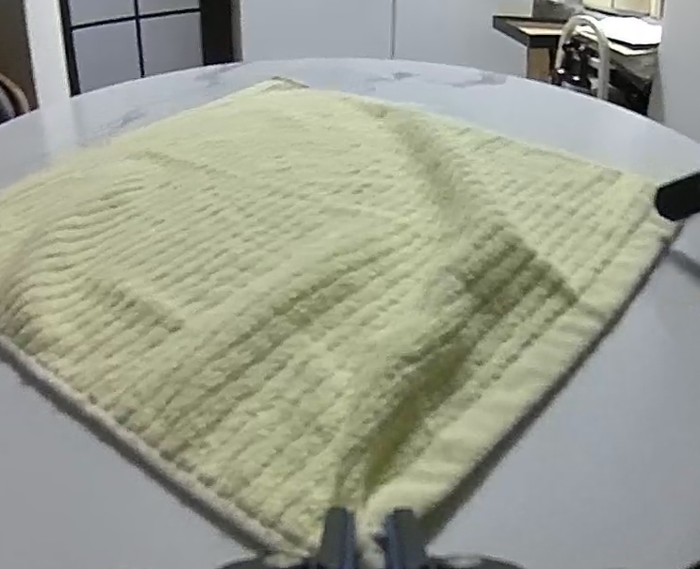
Query: is the surface at (387, 55) behind the surface at (572, 455) depth-wise
Write 1 for yes and 0 for no.
Result: 1
Query: Length of the straight line joining the surface at (307, 240) and the surface at (509, 336)? No need to be exact.
Result: about 103 millimeters
Query: Next, the distance between the surface at (373, 427) and the surface at (572, 455). No need to be exact.
Result: about 60 millimeters
Query: How much distance separates the camera from the surface at (503, 8)? No need to be exact.
Result: about 2155 millimeters
Query: At what distance from the camera does the surface at (87, 346) appear? No need to be exact.
Result: about 243 millimeters
